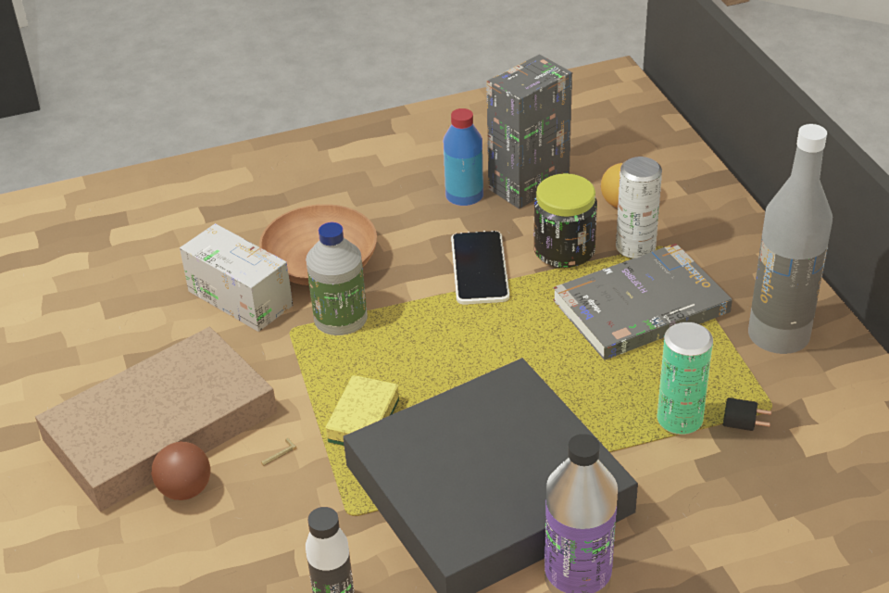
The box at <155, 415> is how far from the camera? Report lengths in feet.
5.2 feet.
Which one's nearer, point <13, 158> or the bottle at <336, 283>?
The bottle at <336, 283>.
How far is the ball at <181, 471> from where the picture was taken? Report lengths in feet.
5.0 feet.
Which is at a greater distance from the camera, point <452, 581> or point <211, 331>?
Point <211, 331>.
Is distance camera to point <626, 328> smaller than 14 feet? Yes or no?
Yes.
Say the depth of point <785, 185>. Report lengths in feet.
5.2 feet.
